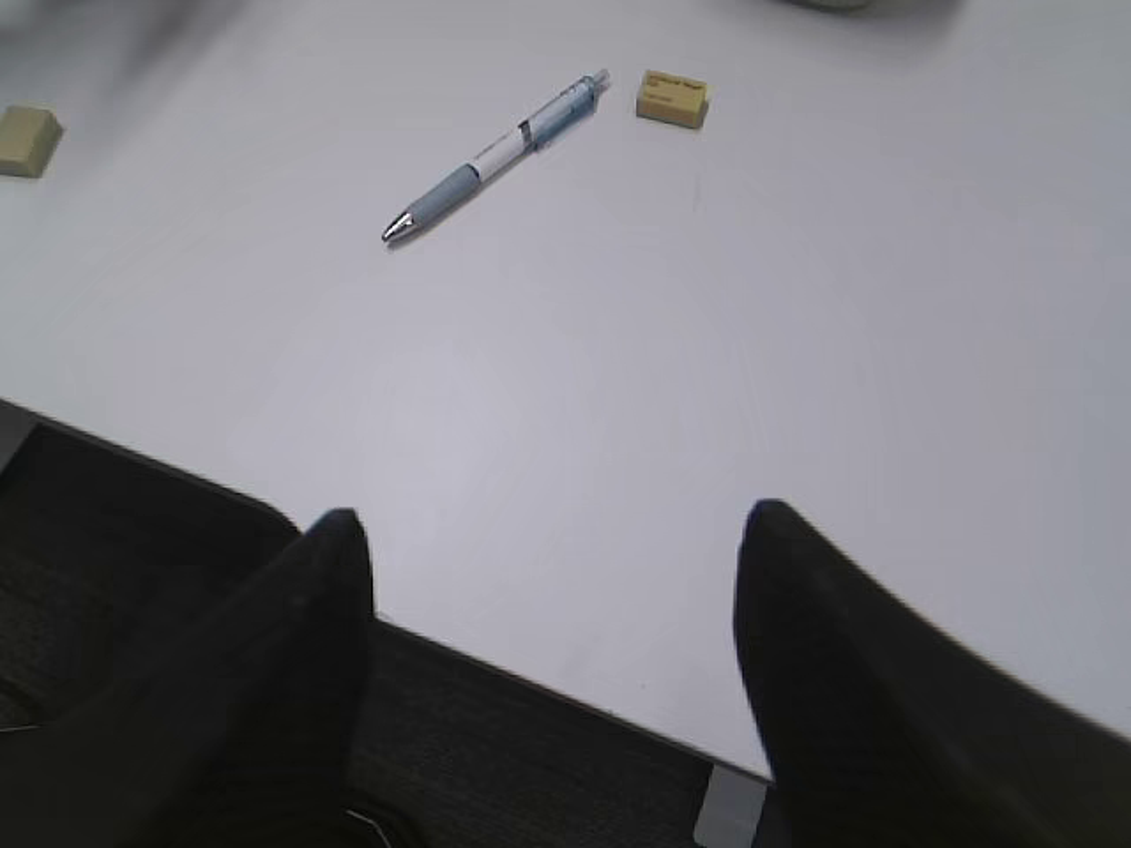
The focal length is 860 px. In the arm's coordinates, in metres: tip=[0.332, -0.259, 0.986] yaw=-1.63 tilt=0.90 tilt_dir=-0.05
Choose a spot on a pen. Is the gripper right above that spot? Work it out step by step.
Pen: at (575, 101)
Spot straight below the gripper: (559, 808)
Error right in the picture ≈ 0.012 m
Error up in the picture ≈ 0.289 m
Picture right, in the arm's axes = (cos(yaw), sin(yaw)) = (cos(-1.63), sin(-1.63)) = (-0.059, -0.998)
Picture up, in the arm's axes = (-sin(yaw), cos(yaw)) = (0.998, -0.059)
Move = error right × picture right + error up × picture up = 0.012 × (-0.059, -0.998) + 0.289 × (0.998, -0.059) = (0.288, -0.029) m
Goal = tip + move = (0.332, -0.259) + (0.288, -0.029) = (0.620, -0.288) m
Distance to move = √(0.288² + (-0.029)²) = 0.289 m
Lined up (within 0.02 m)? 0.289 ≥ 0.02, so no
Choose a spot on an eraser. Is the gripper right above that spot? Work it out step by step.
Eraser: at (29, 131)
Spot straight below the gripper: (559, 808)
Error right in the picture ≈ -0.240 m
Error up in the picture ≈ 0.262 m
Picture right, in the arm's axes = (cos(yaw), sin(yaw)) = (cos(-1.63), sin(-1.63)) = (-0.059, -0.998)
Picture up, in the arm's axes = (-sin(yaw), cos(yaw)) = (0.998, -0.059)
Move = error right × picture right + error up × picture up = -0.240 × (-0.059, -0.998) + 0.262 × (0.998, -0.059) = (0.276, 0.224) m
Goal = tip + move = (0.332, -0.259) + (0.276, 0.224) = (0.608, -0.035) m
Distance to move = √(0.276² + 0.224²) = 0.355 m
Lined up (within 0.02 m)? 0.355 ≥ 0.02, so no
